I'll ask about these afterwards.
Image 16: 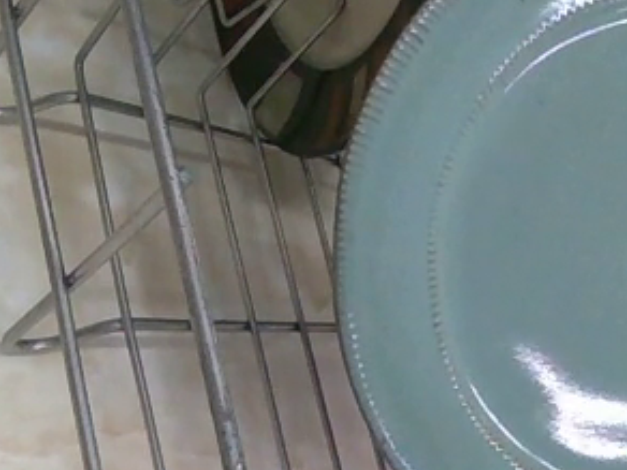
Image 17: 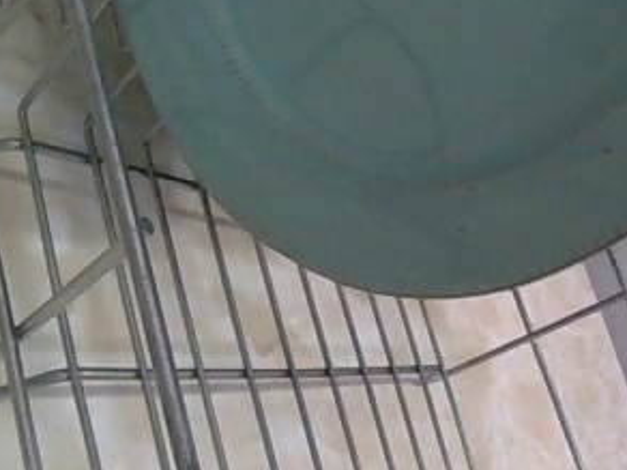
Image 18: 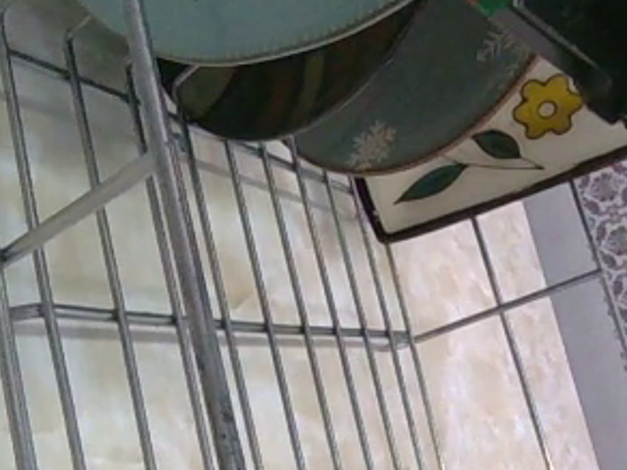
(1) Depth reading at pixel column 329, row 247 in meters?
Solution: About 0.452 m
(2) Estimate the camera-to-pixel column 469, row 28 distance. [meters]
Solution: About 0.343 m
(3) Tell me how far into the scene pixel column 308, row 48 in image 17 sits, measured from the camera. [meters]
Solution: About 0.265 m
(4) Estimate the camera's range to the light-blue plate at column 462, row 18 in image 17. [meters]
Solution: About 0.232 m
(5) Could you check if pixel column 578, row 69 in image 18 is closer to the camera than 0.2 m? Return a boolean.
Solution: True
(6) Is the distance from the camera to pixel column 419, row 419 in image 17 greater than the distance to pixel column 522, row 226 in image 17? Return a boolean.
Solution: True
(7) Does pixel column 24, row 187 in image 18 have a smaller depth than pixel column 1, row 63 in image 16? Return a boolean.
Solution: True
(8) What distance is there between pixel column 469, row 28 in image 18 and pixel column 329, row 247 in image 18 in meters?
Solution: About 0.151 m
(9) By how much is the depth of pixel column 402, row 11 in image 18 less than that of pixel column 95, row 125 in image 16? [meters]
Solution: 0.088 m
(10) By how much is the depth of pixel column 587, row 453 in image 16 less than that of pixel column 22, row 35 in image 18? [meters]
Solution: 0.074 m
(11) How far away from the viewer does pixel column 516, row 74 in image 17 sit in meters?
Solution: About 0.220 m
